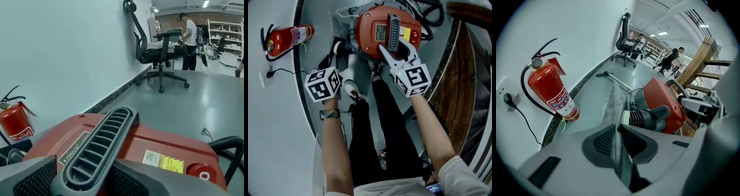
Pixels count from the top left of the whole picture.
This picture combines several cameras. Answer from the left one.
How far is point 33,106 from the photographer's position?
0.474 meters

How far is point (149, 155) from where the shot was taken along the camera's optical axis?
0.125 m

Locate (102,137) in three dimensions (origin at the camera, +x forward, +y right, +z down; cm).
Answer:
(10.4, -1.8, 4.0)

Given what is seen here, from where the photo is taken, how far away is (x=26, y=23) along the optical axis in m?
0.371

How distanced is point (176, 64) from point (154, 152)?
109.84 inches

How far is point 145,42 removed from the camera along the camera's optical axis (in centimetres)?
123.8

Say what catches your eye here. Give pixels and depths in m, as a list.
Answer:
- handle (96,145): 0.098 m

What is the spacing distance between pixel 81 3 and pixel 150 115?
1.066 metres

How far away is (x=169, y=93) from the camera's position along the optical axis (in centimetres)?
131.4

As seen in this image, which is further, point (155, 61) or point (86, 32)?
point (155, 61)

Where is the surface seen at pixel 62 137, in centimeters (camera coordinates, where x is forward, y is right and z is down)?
(13.9, -8.5, 6.0)

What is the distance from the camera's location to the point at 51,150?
116 mm

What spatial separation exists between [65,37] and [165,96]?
112.8 cm

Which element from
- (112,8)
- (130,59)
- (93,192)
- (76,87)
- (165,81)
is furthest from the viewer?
(165,81)

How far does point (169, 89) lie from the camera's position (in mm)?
1405

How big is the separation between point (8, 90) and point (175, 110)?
1.228m

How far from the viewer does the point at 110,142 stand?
101mm

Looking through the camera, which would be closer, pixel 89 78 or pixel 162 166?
pixel 162 166
